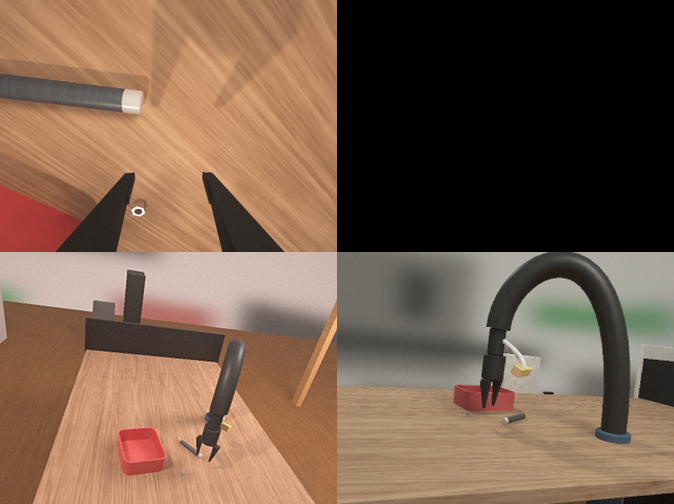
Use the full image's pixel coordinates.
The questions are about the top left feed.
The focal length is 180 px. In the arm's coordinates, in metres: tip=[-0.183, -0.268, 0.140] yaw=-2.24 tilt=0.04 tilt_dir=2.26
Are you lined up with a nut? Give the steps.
Nut: pixel (137, 210)
Going straight down, the gripper lands at: (169, 141)
Error right in the picture ≈ -0.034 m
Error up in the picture ≈ -0.084 m
Picture right, in the arm's axes = (cos(yaw), sin(yaw)) = (cos(-2.24), sin(-2.24)) = (-0.620, -0.784)
Picture up, in the arm's axes = (-sin(yaw), cos(yaw)) = (0.784, -0.620)
Move = error right · picture right + error up · picture up = -0.034 · (-0.620, -0.784) + (-0.084) · (0.784, -0.620) = (-0.045, 0.079) m
Goal = tip + move = (-0.183, -0.268) + (-0.045, 0.079) = (-0.228, -0.189) m
Distance to move = √((-0.045)² + 0.079²) = 0.091 m
Lined up (within 0.02 m)? 0.091 ≥ 0.02, so no
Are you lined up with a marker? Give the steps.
Marker: pixel (70, 94)
Going straight down, the gripper lands at: (169, 141)
Error right in the picture ≈ -0.069 m
Error up in the picture ≈ 0.049 m
Picture right, in the arm's axes = (cos(yaw), sin(yaw)) = (cos(-2.24), sin(-2.24)) = (-0.620, -0.784)
Picture up, in the arm's axes = (-sin(yaw), cos(yaw)) = (0.784, -0.620)
Move = error right · picture right + error up · picture up = -0.069 · (-0.620, -0.784) + 0.049 · (0.784, -0.620) = (0.081, 0.024) m
Goal = tip + move = (-0.183, -0.268) + (0.081, 0.024) = (-0.102, -0.244) m
Distance to move = √(0.081² + 0.024²) = 0.084 m
Lined up (within 0.02 m)? 0.084 ≥ 0.02, so no
